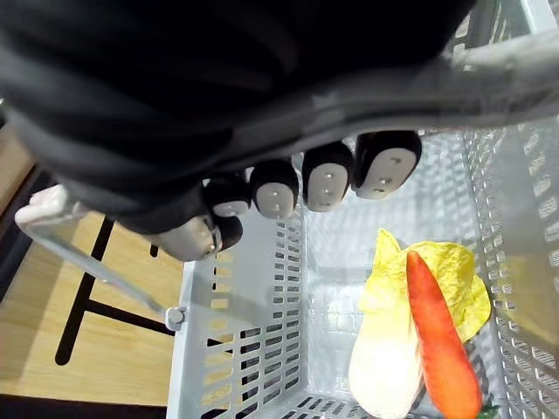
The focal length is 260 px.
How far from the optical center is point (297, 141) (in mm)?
67

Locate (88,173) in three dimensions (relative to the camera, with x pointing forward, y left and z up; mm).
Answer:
(56, 39, 10)

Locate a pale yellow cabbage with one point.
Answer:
[388,350]

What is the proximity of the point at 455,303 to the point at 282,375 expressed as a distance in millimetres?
184

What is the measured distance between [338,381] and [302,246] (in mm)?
159

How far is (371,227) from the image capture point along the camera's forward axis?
32.0cm

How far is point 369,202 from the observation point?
33.0 centimetres

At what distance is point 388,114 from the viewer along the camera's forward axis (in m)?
0.061

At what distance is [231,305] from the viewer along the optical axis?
23.3 centimetres

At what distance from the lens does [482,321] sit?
234mm

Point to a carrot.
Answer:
(442, 341)

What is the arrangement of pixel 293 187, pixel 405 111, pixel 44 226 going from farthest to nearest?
pixel 44 226
pixel 293 187
pixel 405 111

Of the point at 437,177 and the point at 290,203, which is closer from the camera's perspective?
the point at 290,203

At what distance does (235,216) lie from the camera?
10.3 centimetres

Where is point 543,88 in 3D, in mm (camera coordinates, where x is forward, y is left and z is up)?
(53, -56, 27)

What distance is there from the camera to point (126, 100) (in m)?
0.047

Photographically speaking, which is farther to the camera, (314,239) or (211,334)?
(314,239)

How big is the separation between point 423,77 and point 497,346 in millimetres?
270
